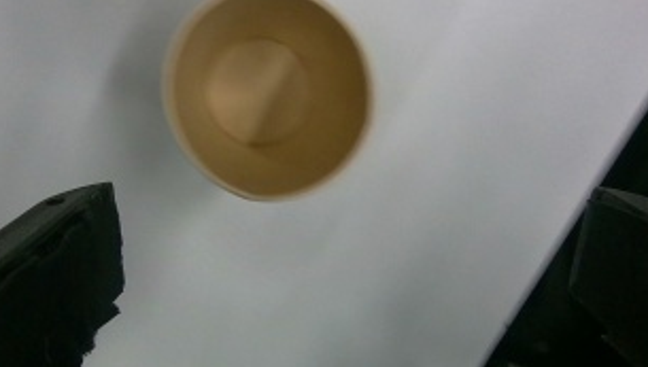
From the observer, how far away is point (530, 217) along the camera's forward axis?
278mm

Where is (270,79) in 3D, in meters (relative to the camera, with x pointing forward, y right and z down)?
(0.230, -0.027, -0.052)

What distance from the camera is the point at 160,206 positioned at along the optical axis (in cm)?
23.5

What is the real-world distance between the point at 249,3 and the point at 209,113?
7.5cm

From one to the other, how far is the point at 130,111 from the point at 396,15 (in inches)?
5.63

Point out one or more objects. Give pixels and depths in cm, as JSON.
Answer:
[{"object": "cup", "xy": [268, 90], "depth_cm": 23.1}]

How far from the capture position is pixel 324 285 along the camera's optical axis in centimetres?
26.2

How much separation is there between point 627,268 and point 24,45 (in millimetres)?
244

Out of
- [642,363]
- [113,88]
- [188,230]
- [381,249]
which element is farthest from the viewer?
[381,249]

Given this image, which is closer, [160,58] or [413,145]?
[160,58]

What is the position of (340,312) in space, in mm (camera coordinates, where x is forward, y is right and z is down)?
(267, 10, 75)

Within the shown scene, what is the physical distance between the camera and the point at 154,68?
22.1 centimetres

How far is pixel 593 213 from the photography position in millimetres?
86

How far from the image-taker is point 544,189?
0.906ft

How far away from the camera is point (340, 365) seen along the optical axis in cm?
27.5

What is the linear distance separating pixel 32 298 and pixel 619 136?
308 mm

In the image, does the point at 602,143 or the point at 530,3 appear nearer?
the point at 530,3

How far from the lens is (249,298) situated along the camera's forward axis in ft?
0.836
